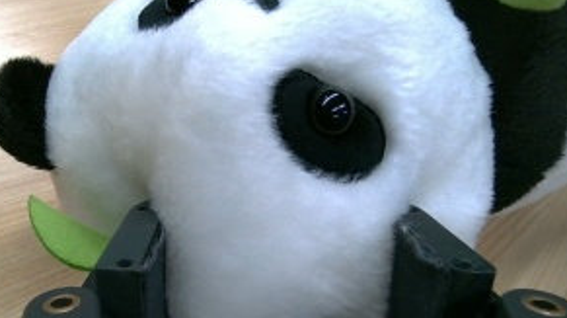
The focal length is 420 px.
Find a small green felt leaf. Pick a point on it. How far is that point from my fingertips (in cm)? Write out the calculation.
Where the fingertips would meet: pixel (267, 232), depth ≈ 11.2 cm
Small green felt leaf: pixel (73, 242), depth ≈ 11.8 cm
Ahead = object depth - fingertip depth = 11.8 - 11.2 = 0.6 cm
Right of the fingertips ≈ -5.4 cm
Down from the fingertips ≈ 0.3 cm
Total distance = √(ahead² + right² + down²) = √(0.6² + (-5.4)² + 0.3²) = 5.4 cm
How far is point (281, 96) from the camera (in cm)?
8.0
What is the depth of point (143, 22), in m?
0.087
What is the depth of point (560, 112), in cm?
10.9
